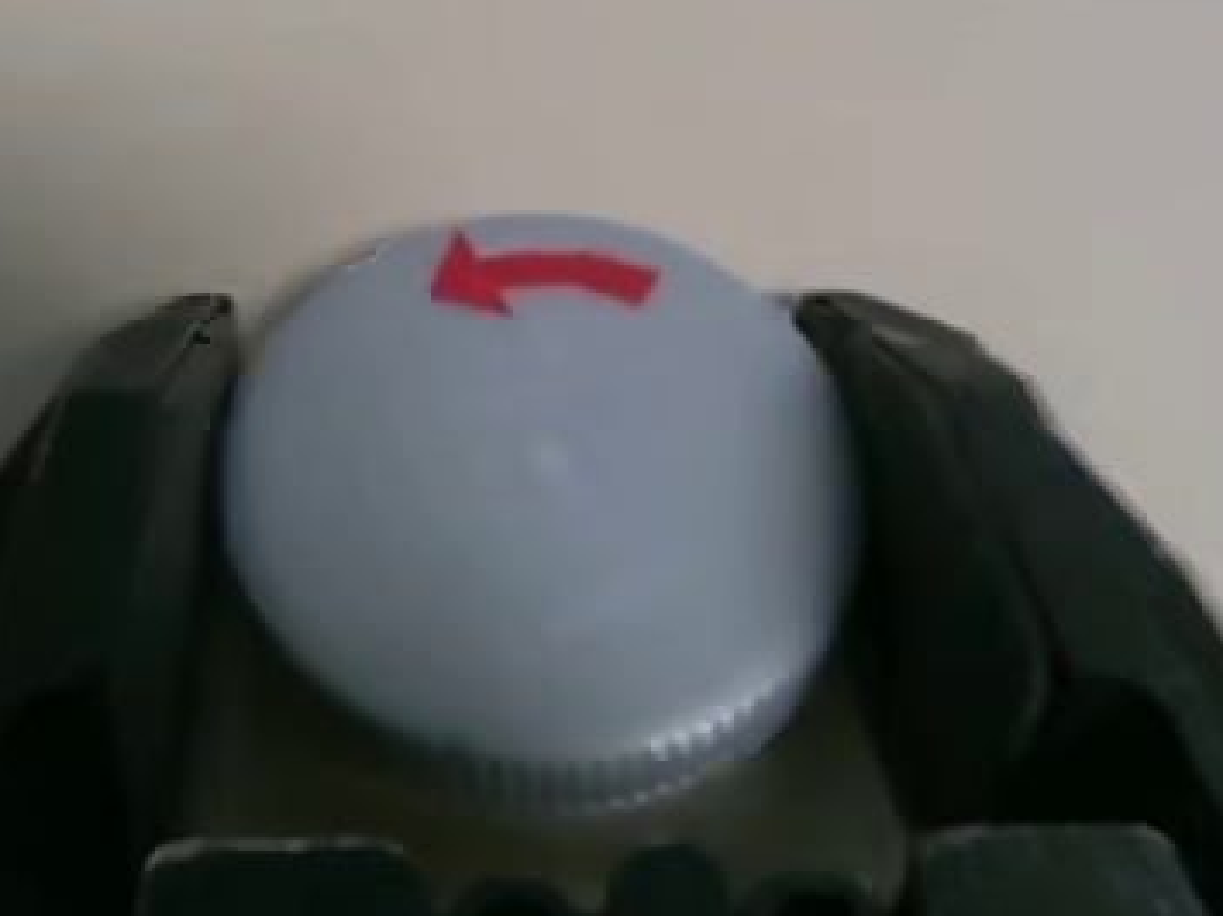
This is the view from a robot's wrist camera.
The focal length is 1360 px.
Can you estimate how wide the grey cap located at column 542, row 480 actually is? 49 mm
